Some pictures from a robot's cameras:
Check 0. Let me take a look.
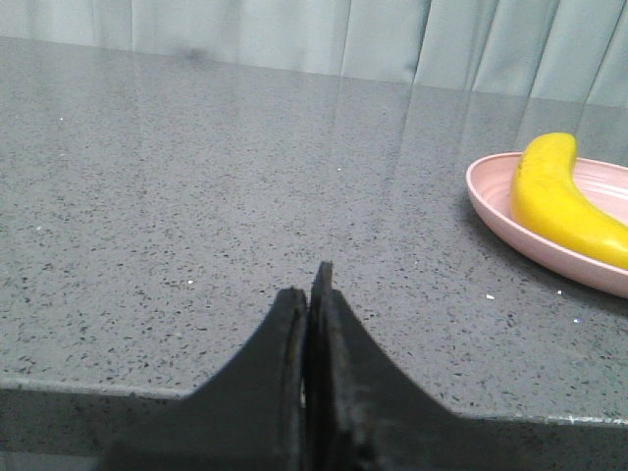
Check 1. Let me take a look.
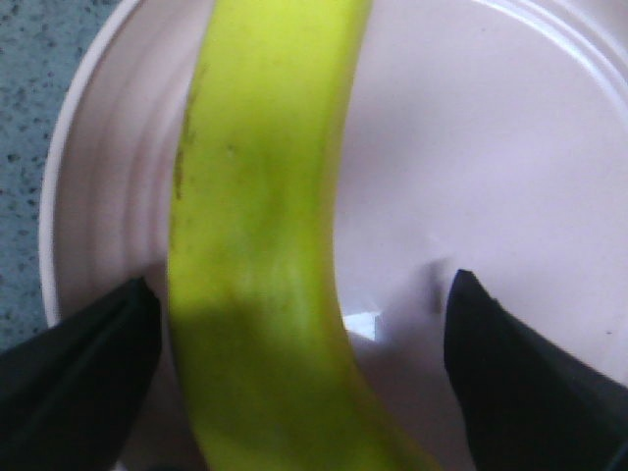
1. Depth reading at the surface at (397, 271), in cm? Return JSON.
{"estimate_cm": 14.4}
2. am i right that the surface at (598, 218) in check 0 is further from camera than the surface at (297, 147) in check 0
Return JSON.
{"estimate": false}
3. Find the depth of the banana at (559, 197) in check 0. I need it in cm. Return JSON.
{"estimate_cm": 29.1}
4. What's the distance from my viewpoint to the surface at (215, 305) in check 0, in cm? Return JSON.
{"estimate_cm": 23.0}
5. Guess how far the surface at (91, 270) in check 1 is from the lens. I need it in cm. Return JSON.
{"estimate_cm": 11.7}
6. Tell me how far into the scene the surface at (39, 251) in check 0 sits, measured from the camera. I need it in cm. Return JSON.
{"estimate_cm": 25.6}
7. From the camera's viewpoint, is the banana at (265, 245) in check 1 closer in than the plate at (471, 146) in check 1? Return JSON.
{"estimate": true}
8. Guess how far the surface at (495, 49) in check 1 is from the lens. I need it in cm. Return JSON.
{"estimate_cm": 15.5}
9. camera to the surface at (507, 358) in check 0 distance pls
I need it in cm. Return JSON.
{"estimate_cm": 22.0}
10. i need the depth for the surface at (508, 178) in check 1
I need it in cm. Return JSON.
{"estimate_cm": 15.2}
